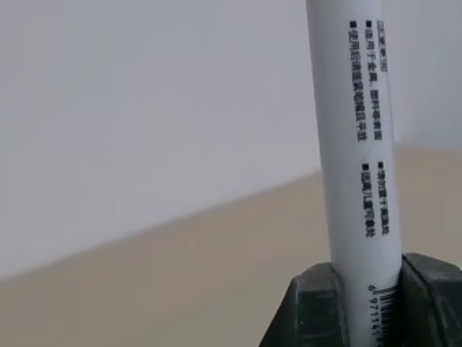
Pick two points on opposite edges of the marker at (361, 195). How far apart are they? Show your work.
Real size: about 1.2 cm
Edge pixels: (325, 199), (396, 193)
Apparent size = sqrt((396 - 325)^2 + (199 - 193)^2) = 71 px
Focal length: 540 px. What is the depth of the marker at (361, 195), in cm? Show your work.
Depth = focal length * real size / apparent size = 540 * 1.2 / 71 = 9.1 cm
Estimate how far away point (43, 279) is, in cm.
53.2
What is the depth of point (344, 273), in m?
0.093
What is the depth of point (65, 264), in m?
0.561
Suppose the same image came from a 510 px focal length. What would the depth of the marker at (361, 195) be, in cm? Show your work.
Depth = focal length * real size / apparent size = 510 * 1.2 / 71 = 8.6 cm
